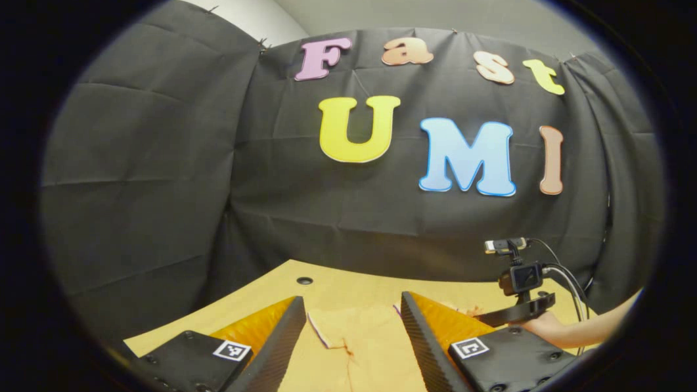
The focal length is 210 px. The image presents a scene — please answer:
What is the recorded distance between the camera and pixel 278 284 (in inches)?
24.65

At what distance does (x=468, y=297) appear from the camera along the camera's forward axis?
53.2 centimetres

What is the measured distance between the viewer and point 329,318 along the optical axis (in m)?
0.461

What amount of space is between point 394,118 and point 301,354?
94.7 centimetres

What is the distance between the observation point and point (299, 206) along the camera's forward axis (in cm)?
90.8

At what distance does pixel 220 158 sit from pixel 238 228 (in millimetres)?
483

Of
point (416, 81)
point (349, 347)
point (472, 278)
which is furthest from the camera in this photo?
point (416, 81)

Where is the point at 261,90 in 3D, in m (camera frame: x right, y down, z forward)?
(-0.555, -0.772, 1.106)

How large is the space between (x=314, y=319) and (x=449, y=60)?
131.9 centimetres

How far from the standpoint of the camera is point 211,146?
999 millimetres

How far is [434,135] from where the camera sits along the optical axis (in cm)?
75.7

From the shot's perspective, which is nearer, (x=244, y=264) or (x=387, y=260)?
(x=387, y=260)

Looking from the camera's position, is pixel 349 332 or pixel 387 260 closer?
pixel 349 332

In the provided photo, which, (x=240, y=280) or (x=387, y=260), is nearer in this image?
(x=387, y=260)

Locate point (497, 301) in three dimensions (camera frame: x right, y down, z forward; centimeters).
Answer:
(48.5, 38.4, 47.1)

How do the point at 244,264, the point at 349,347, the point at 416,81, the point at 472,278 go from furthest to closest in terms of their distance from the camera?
the point at 244,264
the point at 416,81
the point at 472,278
the point at 349,347

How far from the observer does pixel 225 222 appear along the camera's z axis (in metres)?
1.057

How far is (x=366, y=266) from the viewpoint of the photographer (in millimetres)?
789

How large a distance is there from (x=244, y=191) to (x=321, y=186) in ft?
1.511

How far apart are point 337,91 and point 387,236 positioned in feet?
2.680

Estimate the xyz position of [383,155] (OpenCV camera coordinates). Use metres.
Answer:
(0.139, -0.186, 0.821)

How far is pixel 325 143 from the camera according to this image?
91.7 cm

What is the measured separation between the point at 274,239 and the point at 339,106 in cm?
78.7
